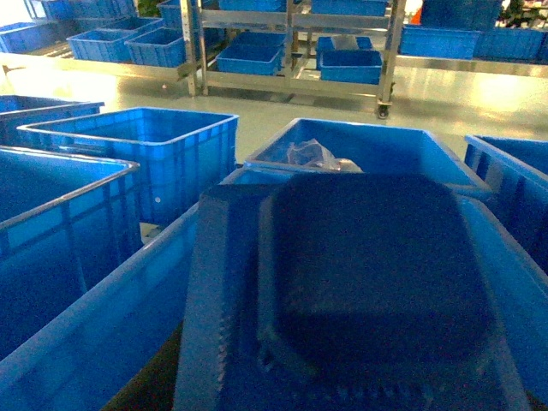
Q: Depth to the blue bin seen at (x=103, y=317), please.
A: 21.8 centimetres
Q: Depth to the surface at (x=210, y=127), please.
A: 78.6 centimetres
Q: Depth to the surface at (x=2, y=158), please.
A: 52.9 centimetres
